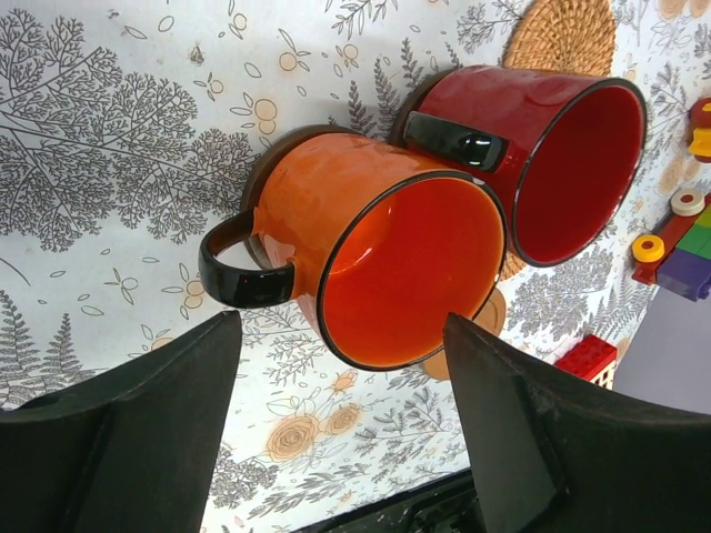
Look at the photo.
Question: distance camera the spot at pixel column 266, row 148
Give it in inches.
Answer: 8.4 in from the camera.

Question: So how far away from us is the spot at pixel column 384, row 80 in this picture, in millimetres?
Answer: About 230 mm from the camera.

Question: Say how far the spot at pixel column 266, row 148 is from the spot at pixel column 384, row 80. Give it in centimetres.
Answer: 7.4 cm

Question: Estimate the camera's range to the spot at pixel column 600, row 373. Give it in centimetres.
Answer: Approximately 47.3 cm.

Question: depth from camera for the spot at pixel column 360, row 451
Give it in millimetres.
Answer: Roughly 361 mm from the viewpoint.

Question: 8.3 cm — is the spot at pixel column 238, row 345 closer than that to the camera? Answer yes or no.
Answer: No

